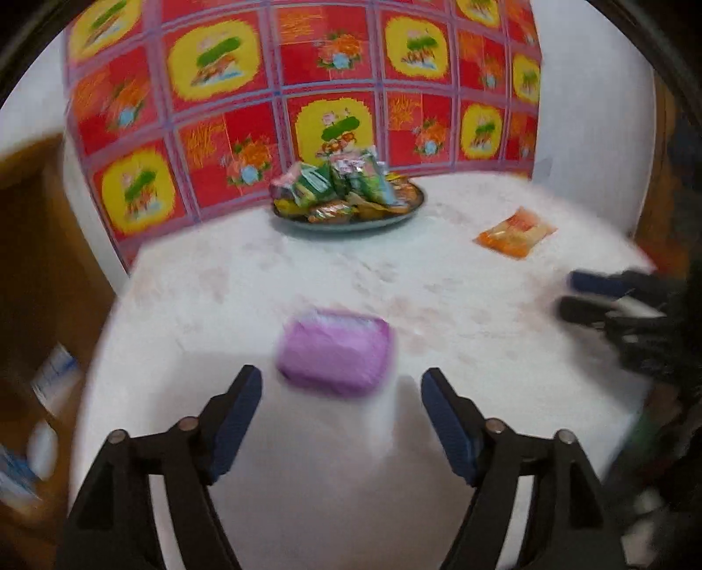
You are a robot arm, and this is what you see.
Prompt: What is the Euclidean distance between the plate at (352, 224) and the orange packet at (513, 233)?
Response: 153 millimetres

Prompt: i need the depth for the purple pack at (336, 353)
Response: 131 millimetres

Prompt: The red patterned cloth at (307, 88) is how far from pixel (253, 180)?
Response: 151 millimetres

Prompt: What's the camera's distance to the plate at (352, 224)?
Response: 230 millimetres

Prompt: What's the camera depth reading for the red patterned cloth at (307, 88)?
Response: 271 millimetres

Prompt: Can you measure pixel (342, 302) to the purple pack at (336, 353)?
Response: 58 millimetres

Prompt: Tell me the distance between the camera and pixel (192, 429).
Response: 69 millimetres

Prompt: what is distance of pixel (253, 180) to the camera
Response: 333 millimetres

